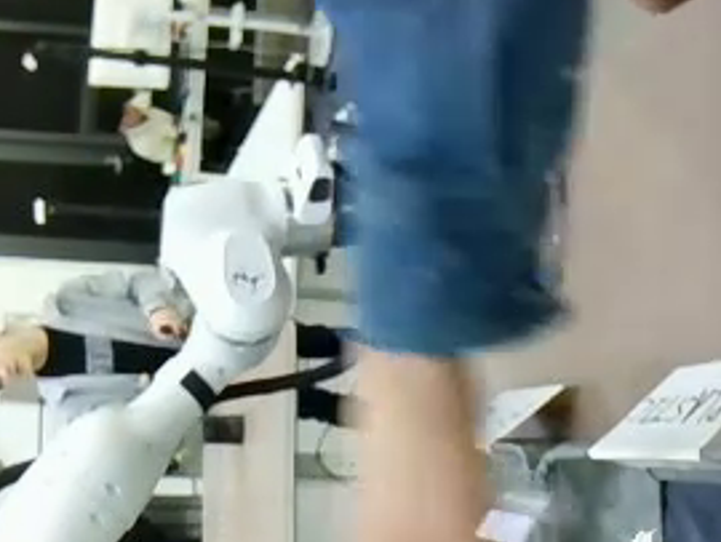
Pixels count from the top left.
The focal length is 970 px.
Q1. How far away from the viewer does the spot at pixel [663, 439] sit in centimeters? Just the number.
A1. 57.6

Q2. Is the spot at pixel [97, 217] nearer the camera than the spot at pixel [692, 367] is?
A2. no

Q3. camera-to-spot at pixel [268, 300] minus camera-to-spot at pixel [714, 65] in centimeters? Just the number.
A3. 30.5

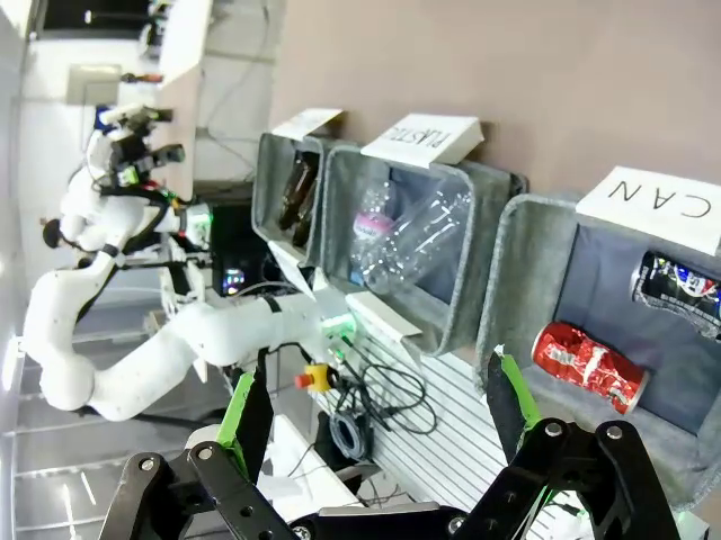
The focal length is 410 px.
Q4. How far away from the viewer does the spot at pixel [411, 430] sit in centimeters? Just the number.
A4. 67.3

Q5. Is the spot at pixel [54, 163] nearer the camera than the spot at pixel [577, 275] is?
A5. no

Q6. camera-to-spot at pixel [380, 131] minus camera-to-spot at pixel [447, 165] in centimeters? Just the number.
A6. 20.4

